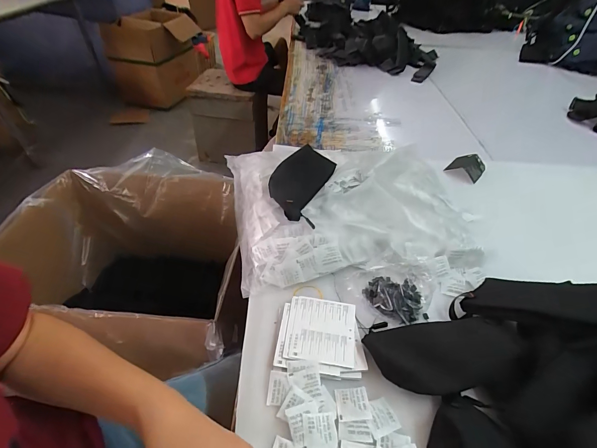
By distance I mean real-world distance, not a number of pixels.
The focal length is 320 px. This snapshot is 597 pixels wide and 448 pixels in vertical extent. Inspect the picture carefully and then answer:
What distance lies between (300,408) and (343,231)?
11.13 inches

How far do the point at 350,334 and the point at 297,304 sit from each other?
91 mm

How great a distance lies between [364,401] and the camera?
40.5 centimetres

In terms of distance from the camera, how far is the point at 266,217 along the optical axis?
581 millimetres

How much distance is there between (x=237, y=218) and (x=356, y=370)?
1.168 ft

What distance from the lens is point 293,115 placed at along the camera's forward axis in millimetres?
1041

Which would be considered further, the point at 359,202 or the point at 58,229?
the point at 58,229

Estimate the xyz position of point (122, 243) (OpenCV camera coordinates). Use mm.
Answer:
(-634, 72, 1154)

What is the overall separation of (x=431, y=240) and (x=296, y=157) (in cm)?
30.1

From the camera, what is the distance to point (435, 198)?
0.69 metres

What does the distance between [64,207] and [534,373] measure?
1220 mm

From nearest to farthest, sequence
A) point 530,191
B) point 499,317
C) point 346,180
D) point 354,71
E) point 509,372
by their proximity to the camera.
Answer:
point 509,372 → point 499,317 → point 346,180 → point 530,191 → point 354,71

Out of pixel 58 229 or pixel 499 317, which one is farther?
pixel 58 229

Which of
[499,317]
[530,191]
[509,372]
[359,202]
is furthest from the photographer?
[530,191]

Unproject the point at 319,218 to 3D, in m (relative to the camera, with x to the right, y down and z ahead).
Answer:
(0.037, -0.009, 0.568)

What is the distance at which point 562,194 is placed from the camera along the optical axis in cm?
98.4

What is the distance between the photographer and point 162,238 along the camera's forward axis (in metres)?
1.15

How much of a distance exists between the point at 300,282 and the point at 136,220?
2.728ft

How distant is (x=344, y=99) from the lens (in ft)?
3.97

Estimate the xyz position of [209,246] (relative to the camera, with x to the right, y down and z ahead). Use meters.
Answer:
(-0.320, 0.082, 1.153)

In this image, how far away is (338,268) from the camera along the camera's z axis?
1.788 ft

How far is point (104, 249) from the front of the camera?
3.753 ft

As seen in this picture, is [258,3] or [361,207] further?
[258,3]
